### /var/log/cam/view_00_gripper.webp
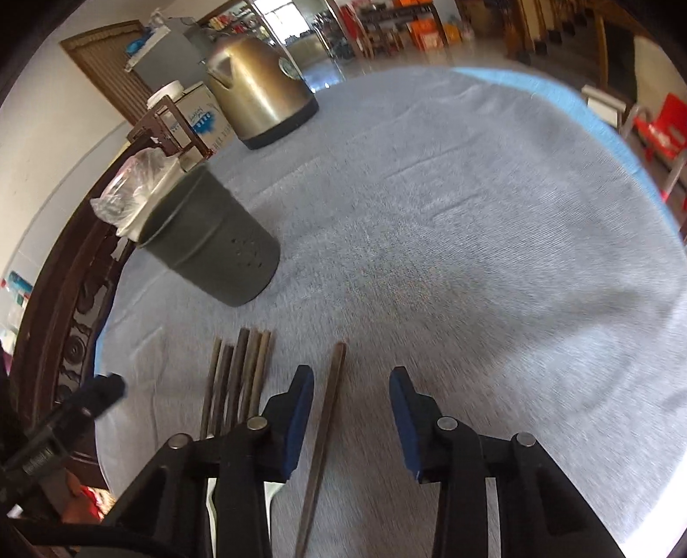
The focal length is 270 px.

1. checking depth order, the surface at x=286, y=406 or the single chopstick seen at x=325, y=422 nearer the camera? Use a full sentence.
Of the single chopstick seen at x=325, y=422 and the surface at x=286, y=406, the one nearer the lens is the surface at x=286, y=406.
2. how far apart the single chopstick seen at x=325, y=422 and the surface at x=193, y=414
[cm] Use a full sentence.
The straight-line distance between the single chopstick seen at x=325, y=422 and the surface at x=193, y=414 is 12.9 centimeters.
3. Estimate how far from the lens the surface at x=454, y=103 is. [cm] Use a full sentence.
In camera coordinates, the surface at x=454, y=103 has a depth of 26.1 centimeters.
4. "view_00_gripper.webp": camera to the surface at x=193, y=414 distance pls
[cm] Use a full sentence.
The camera depth at the surface at x=193, y=414 is 17.9 centimeters.
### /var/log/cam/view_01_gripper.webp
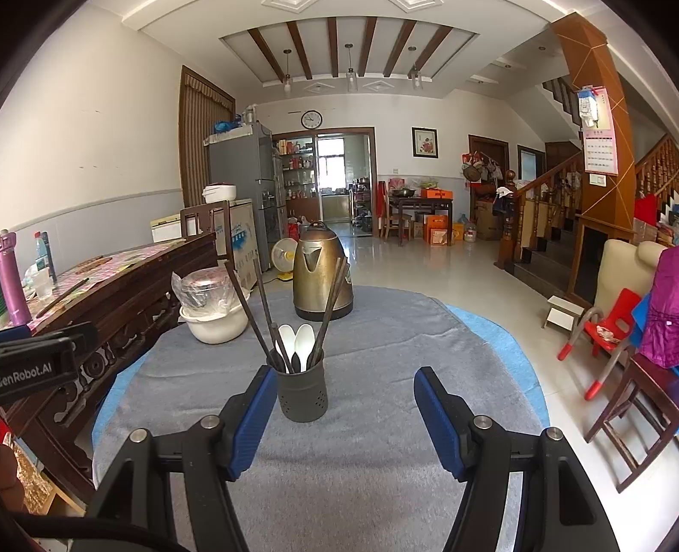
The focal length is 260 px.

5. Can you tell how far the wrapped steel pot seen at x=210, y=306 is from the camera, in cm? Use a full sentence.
The wrapped steel pot seen at x=210, y=306 sits 52.2 centimeters from the camera.
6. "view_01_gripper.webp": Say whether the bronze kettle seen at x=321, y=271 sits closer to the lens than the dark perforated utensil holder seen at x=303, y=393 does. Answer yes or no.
No.
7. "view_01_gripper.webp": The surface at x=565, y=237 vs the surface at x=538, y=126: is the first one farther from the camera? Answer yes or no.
No.
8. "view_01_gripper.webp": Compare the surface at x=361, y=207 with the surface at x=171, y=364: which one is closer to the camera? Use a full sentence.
Of the surface at x=361, y=207 and the surface at x=171, y=364, the lower depth value goes to the surface at x=171, y=364.
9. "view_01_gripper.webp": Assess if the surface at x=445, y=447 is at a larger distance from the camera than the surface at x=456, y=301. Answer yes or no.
No.
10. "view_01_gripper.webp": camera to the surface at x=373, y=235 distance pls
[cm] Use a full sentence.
Measured from the camera, the surface at x=373, y=235 is 468.4 centimeters away.
